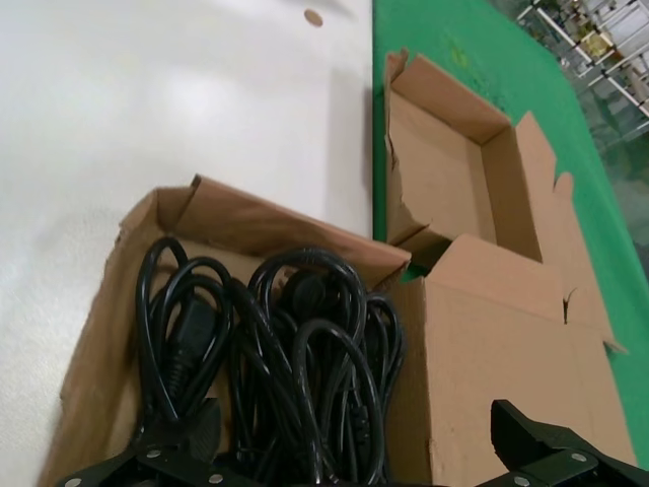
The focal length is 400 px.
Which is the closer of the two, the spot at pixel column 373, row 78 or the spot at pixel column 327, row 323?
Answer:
The spot at pixel column 327, row 323.
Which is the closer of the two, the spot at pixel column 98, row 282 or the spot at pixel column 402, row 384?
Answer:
The spot at pixel column 98, row 282.
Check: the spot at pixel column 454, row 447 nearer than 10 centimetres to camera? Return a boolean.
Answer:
False
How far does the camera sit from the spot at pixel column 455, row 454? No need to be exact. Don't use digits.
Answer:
Twenty-seven centimetres.
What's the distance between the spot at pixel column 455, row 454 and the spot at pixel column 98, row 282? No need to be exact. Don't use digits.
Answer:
Twenty-six centimetres.
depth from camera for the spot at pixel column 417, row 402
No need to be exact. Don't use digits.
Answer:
Twenty-eight centimetres.
